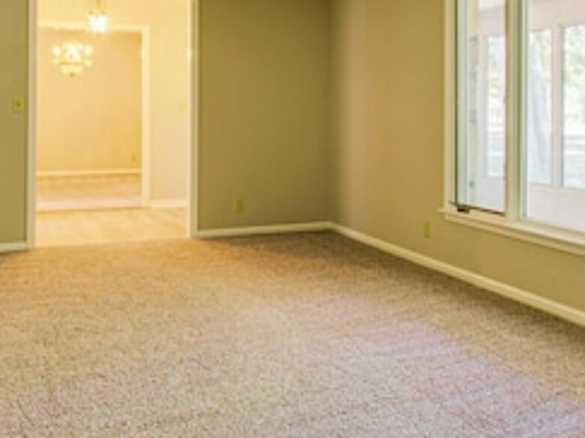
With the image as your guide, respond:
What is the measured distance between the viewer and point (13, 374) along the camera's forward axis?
3331mm

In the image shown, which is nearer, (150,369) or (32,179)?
(150,369)

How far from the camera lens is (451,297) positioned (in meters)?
4.50

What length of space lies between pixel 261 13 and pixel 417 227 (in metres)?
2.62

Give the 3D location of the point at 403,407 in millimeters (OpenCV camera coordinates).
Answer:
(463, 757, 2931)

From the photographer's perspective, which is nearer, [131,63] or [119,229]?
[119,229]

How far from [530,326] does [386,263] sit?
67.0 inches

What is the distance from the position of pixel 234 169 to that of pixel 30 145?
1.84m

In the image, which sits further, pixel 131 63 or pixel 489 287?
pixel 131 63

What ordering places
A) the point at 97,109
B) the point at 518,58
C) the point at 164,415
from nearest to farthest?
the point at 164,415 < the point at 518,58 < the point at 97,109

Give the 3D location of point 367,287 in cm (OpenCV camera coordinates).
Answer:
(52, 44, 478)

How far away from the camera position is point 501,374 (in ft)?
10.7

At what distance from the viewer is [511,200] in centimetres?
437

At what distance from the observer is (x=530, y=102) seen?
4.43 meters

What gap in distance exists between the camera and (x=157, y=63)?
27.1 ft

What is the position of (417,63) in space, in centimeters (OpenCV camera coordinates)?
(101, -125, 525)

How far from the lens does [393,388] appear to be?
312 cm

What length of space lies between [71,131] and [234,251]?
22.4 feet

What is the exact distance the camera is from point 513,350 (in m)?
3.55

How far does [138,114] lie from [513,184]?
871 cm

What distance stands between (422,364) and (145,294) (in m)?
2.05

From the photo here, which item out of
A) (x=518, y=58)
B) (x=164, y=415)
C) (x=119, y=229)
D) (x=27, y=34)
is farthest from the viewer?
(x=119, y=229)

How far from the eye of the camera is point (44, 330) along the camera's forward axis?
3935mm
